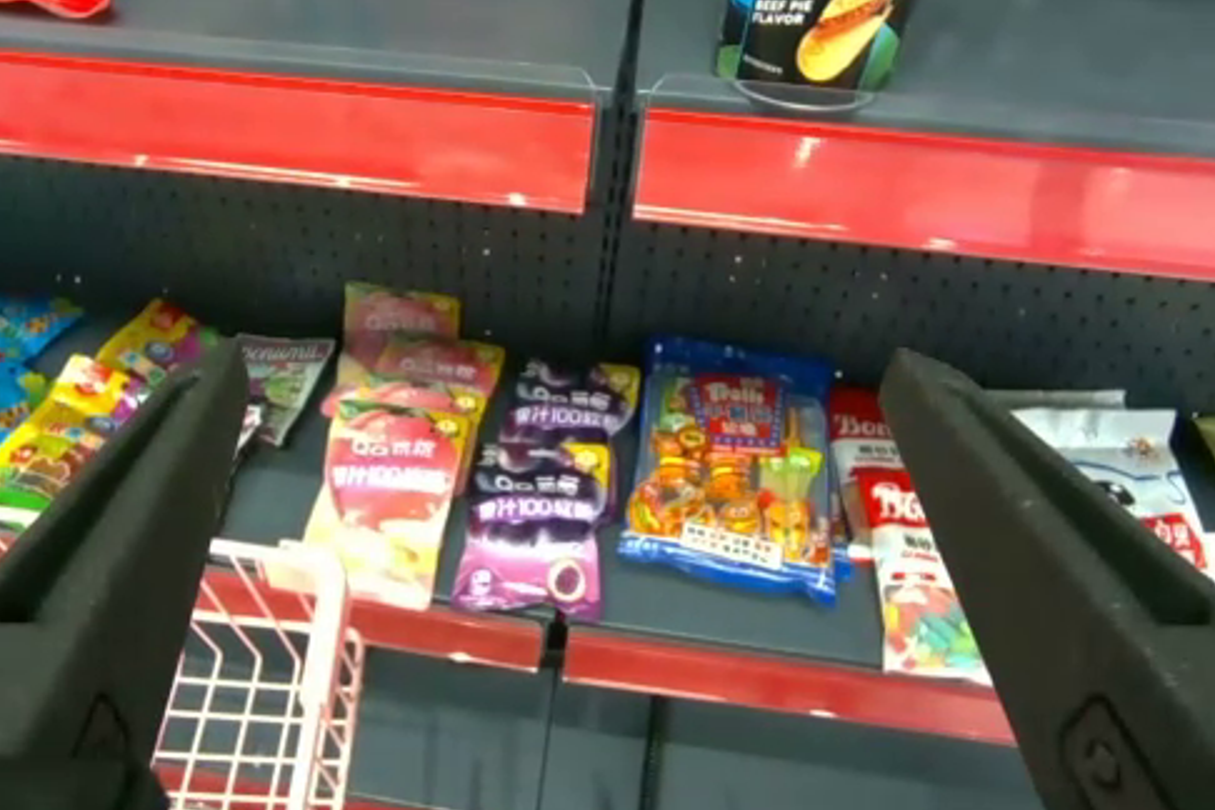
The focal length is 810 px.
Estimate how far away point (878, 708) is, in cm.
58.5
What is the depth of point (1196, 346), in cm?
68.2
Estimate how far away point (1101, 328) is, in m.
0.681
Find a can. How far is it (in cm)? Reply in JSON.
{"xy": [818, 1], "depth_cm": 26.6}
